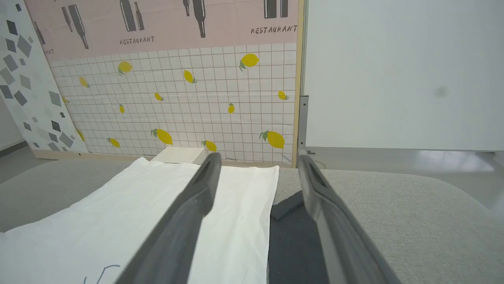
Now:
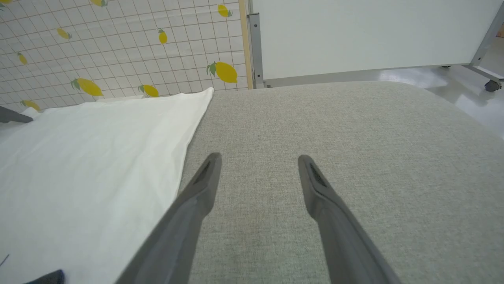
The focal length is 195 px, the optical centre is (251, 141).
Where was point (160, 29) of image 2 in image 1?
[230, 103]
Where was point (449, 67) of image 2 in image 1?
[496, 153]
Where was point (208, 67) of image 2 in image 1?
[261, 133]
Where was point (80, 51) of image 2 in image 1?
[167, 110]
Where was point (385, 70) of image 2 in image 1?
[425, 150]
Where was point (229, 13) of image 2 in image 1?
[286, 97]
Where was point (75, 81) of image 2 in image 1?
[155, 130]
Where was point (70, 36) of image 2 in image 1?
[162, 99]
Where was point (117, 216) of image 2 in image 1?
[232, 261]
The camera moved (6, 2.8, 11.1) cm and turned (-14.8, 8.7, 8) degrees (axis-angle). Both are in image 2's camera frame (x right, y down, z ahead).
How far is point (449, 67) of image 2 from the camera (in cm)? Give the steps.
In image 1: (496, 153)
Lens distortion: too large to triangulate
Depth by eye ≈ 100.9 cm
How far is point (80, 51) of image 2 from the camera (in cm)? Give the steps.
In image 1: (167, 110)
Lens distortion: too large to triangulate
Depth by eye ≈ 70.8 cm
